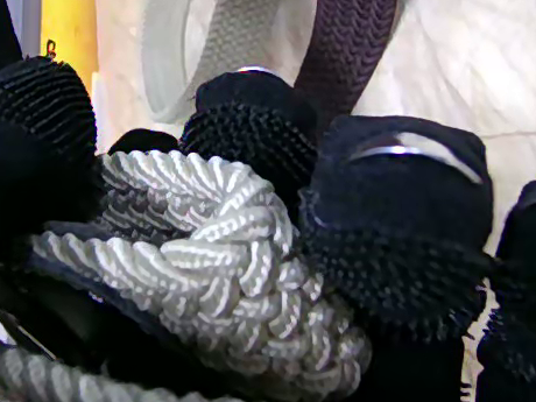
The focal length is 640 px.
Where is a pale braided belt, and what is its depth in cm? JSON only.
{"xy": [198, 258], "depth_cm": 7.7}
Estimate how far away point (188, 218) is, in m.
0.09
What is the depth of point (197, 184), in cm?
8.8
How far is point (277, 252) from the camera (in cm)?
7.8
